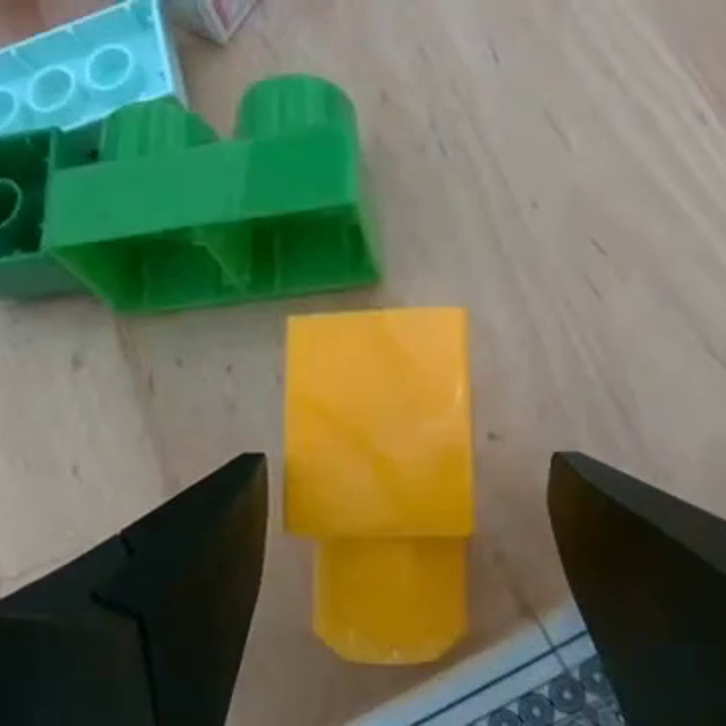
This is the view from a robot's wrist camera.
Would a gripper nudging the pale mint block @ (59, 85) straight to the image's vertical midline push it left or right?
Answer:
right
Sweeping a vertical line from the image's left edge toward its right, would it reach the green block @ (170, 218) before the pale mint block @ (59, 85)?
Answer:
no
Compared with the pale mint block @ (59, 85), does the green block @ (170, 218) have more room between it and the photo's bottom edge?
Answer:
no
